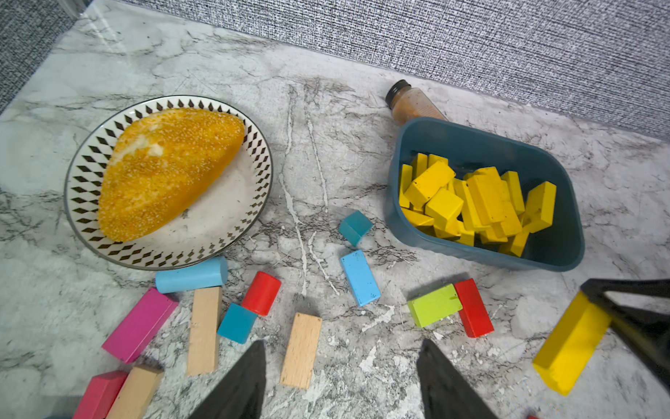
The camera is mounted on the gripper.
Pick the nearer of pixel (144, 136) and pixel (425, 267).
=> Pretty sure it's pixel (144, 136).
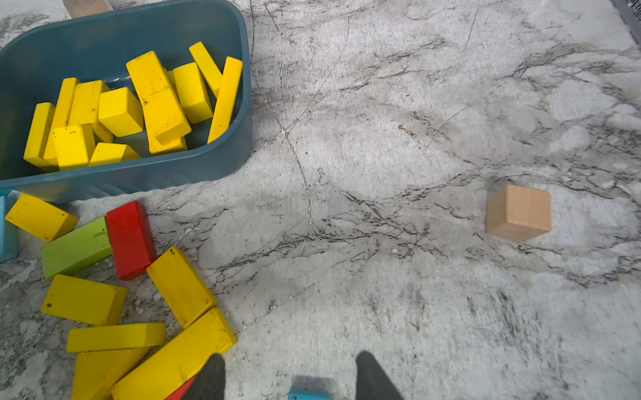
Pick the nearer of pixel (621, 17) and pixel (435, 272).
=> Pretty sure it's pixel (435, 272).
